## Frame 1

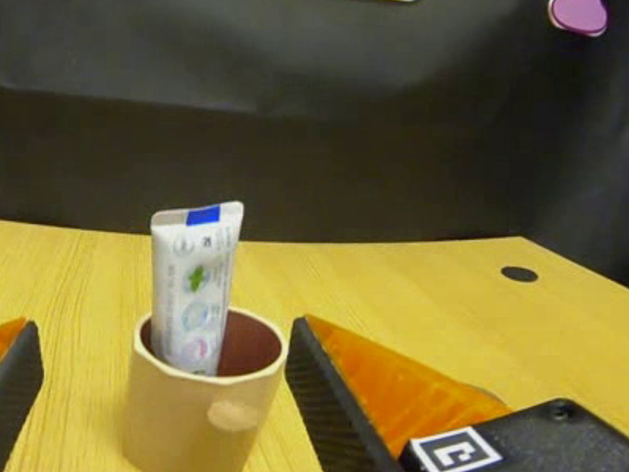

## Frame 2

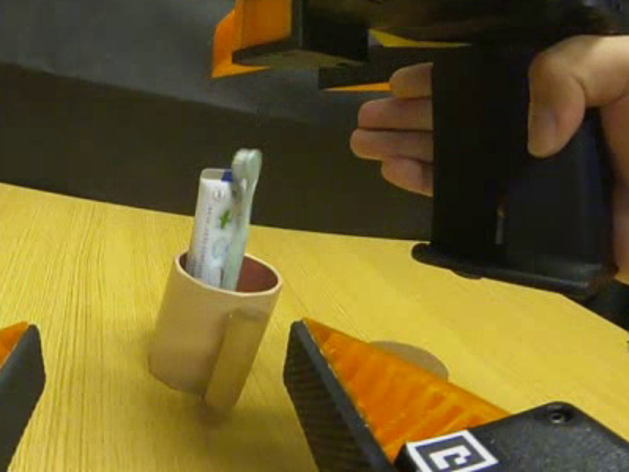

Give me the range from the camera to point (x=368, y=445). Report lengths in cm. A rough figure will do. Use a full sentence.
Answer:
Point (x=368, y=445) has a depth from the camera of 10 centimeters.
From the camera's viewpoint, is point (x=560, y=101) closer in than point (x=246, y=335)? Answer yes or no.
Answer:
yes
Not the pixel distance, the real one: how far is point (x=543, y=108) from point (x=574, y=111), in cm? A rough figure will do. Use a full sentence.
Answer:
Going straight from point (x=543, y=108) to point (x=574, y=111) covers 1 centimeter.
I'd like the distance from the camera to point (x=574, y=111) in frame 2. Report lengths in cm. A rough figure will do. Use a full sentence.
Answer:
The depth of point (x=574, y=111) in frame 2 is 13 centimeters.
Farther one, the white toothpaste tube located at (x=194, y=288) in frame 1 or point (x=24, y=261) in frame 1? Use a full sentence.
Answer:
When the white toothpaste tube located at (x=194, y=288) in frame 1 and point (x=24, y=261) in frame 1 are compared by camera distance, the farther is point (x=24, y=261) in frame 1.
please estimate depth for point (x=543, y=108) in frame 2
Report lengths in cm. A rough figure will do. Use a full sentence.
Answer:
Point (x=543, y=108) in frame 2 sits 14 centimeters from the camera.
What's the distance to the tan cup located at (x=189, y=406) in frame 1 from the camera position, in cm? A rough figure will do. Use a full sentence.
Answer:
Measured from the camera, the tan cup located at (x=189, y=406) in frame 1 is 20 centimeters away.
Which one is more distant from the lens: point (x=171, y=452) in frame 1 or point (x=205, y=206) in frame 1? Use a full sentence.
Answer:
Depth comparison of point (x=171, y=452) in frame 1 and point (x=205, y=206) in frame 1: the farther is point (x=205, y=206) in frame 1.
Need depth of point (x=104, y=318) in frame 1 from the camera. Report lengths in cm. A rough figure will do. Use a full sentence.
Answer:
Point (x=104, y=318) in frame 1 appears at a camera distance of 36 centimeters.
